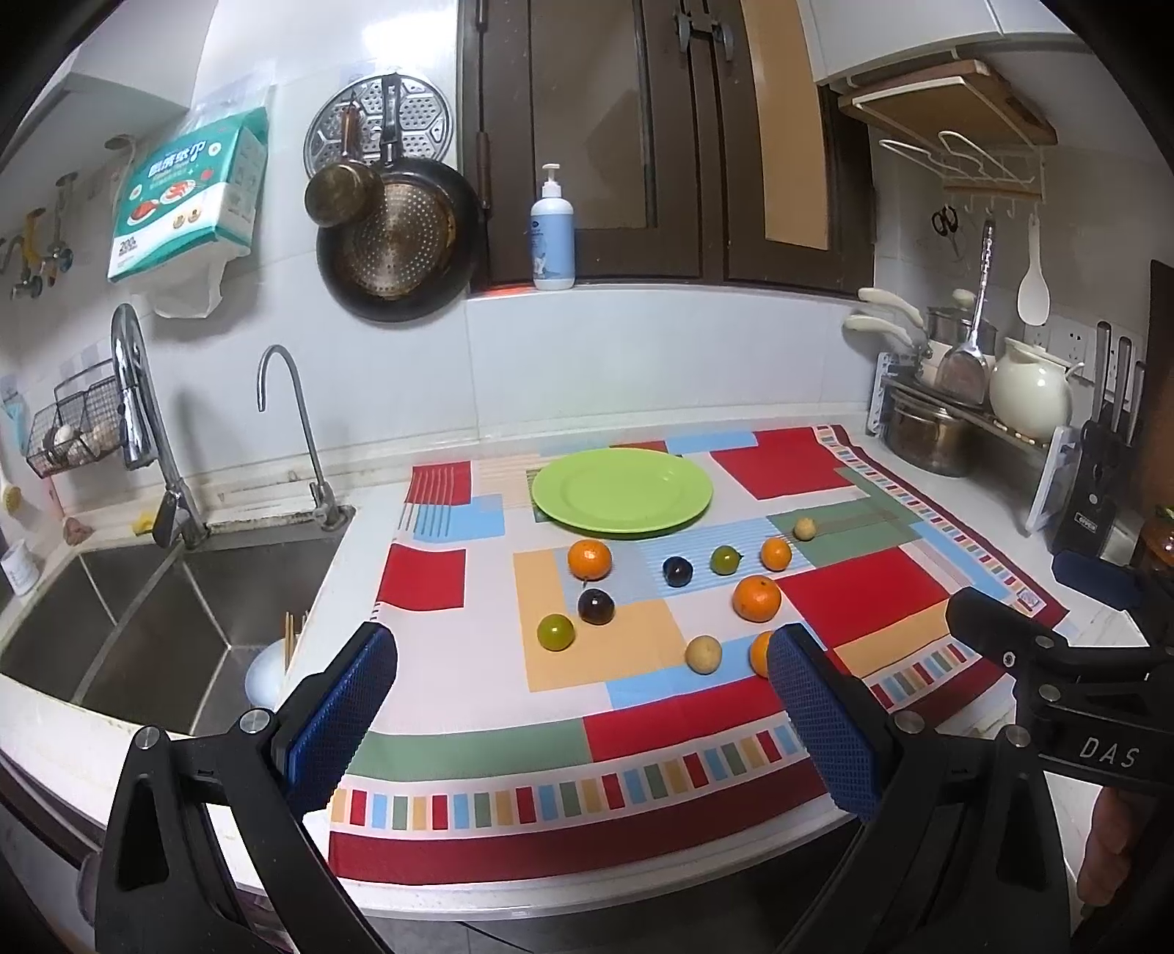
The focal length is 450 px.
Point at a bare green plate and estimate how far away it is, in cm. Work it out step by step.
Pixel: (623, 491)
Edge pixels: (530, 493), (712, 493)
Apparent size = 712 - 530 = 182 px
Physical size ≈ 21.7 cm
Distance from the camera = focal length × physical size / apparent size = 450 × 21.7 / 182 = 53.7 cm
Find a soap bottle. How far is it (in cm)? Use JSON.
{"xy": [552, 231], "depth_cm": 52.6}
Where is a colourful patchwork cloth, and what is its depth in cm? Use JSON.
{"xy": [851, 602], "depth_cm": 36.1}
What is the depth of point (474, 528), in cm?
50.5
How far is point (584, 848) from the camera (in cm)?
19.7
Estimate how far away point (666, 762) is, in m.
0.25
